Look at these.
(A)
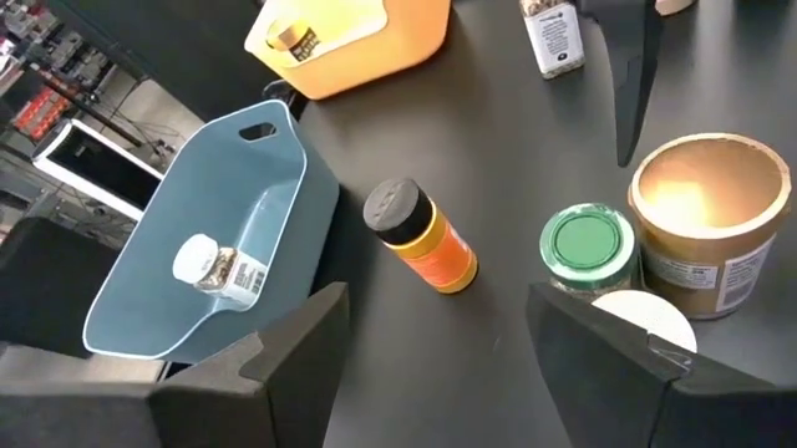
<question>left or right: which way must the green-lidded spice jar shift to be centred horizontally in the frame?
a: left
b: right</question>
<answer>a</answer>
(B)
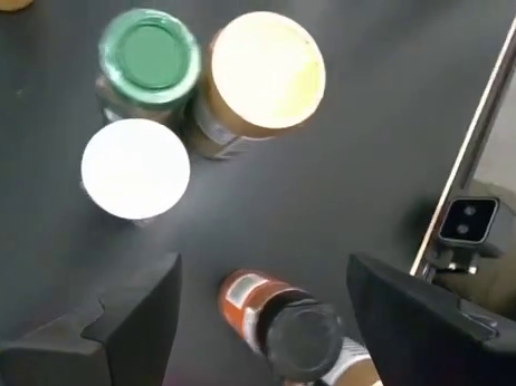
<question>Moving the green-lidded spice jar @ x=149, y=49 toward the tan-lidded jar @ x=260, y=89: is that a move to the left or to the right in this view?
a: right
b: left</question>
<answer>a</answer>
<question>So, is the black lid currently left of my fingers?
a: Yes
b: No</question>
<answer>b</answer>
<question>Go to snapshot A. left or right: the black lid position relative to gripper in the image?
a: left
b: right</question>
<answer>a</answer>
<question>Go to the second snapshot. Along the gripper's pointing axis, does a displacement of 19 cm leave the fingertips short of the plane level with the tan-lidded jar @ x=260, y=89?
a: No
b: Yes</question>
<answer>a</answer>
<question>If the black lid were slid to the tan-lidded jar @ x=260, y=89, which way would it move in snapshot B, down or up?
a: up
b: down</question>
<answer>a</answer>
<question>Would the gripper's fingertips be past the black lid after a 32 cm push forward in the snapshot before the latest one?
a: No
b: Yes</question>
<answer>b</answer>
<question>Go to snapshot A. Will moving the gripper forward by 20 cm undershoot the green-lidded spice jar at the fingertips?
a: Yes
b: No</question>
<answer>b</answer>
